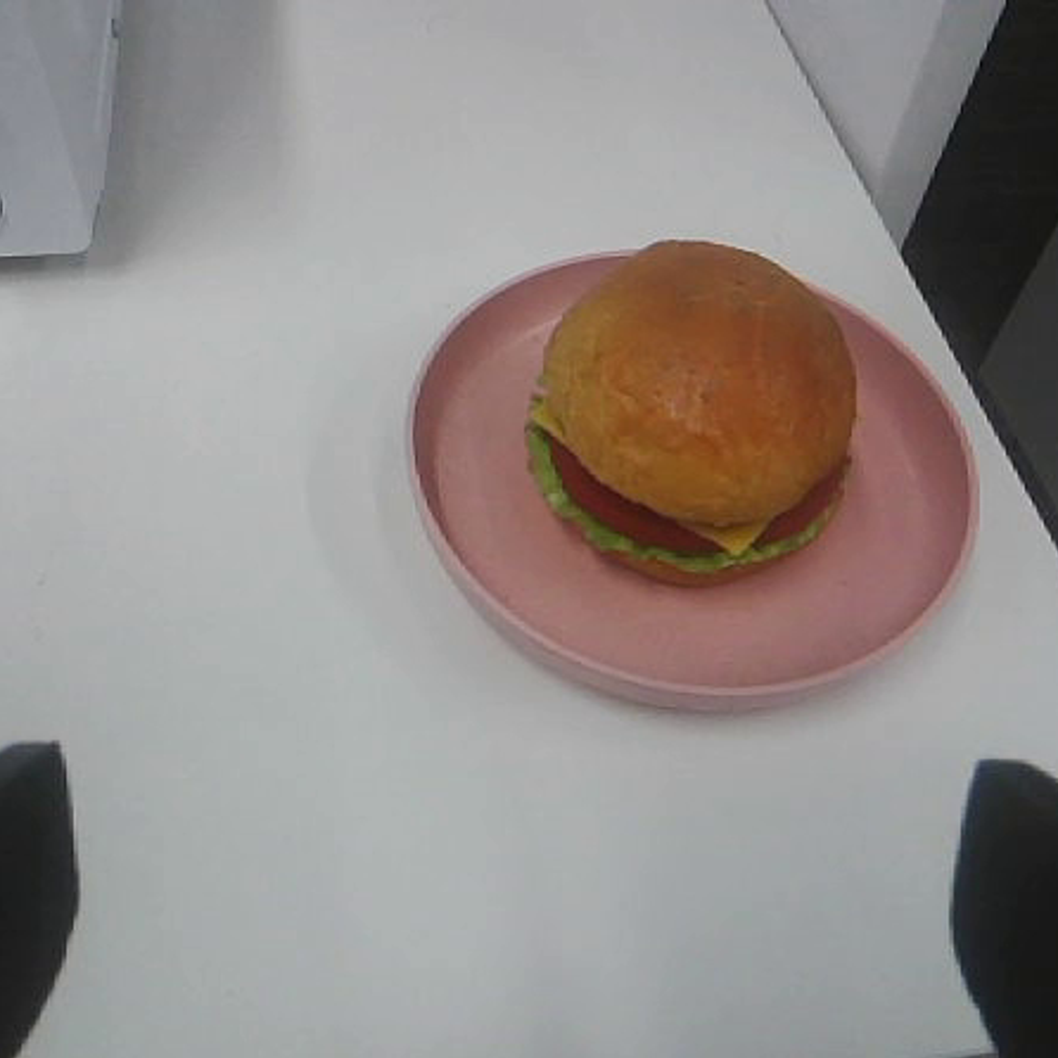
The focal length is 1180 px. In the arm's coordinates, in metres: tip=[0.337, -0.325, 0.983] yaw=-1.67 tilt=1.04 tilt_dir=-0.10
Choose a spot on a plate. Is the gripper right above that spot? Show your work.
Plate: at (480, 489)
Going straight down, the gripper lands: below the image
Offset right in the image ≈ -0.007 m
Offset up in the image ≈ 0.227 m
Image right, in the arm's axes = (cos(yaw), sin(yaw)) = (cos(-1.67), sin(-1.67)) = (-0.099, -0.995)
Image up, in the arm's axes = (-sin(yaw), cos(yaw)) = (0.995, -0.099)
Move = offset right × image right + offset up × image up = -0.007 × (-0.099, -0.995) + 0.227 × (0.995, -0.099) = (0.227, -0.016) m
Goal = tip + move = (0.337, -0.325) + (0.227, -0.016) = (0.564, -0.341) m
Distance to move = √(0.227² + (-0.016)²) = 0.228 m
Lined up (within 0.02 m)? 0.228 ≥ 0.02, so no
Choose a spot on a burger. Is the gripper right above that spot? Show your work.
Burger: at (696, 380)
Going straight down, the gripper lands: below the image
Offset right in the image ≈ 0.058 m
Offset up in the image ≈ 0.205 m
Image right, in the arm's axes = (cos(yaw), sin(yaw)) = (cos(-1.67), sin(-1.67)) = (-0.099, -0.995)
Image up, in the arm's axes = (-sin(yaw), cos(yaw)) = (0.995, -0.099)
Move = offset right × image right + offset up × image up = 0.058 × (-0.099, -0.995) + 0.205 × (0.995, -0.099) = (0.198, -0.078) m
Goal = tip + move = (0.337, -0.325) + (0.198, -0.078) = (0.535, -0.403) m
Distance to move = √(0.198² + (-0.078)²) = 0.213 m
Lined up (within 0.02 m)? 0.213 ≥ 0.02, so no
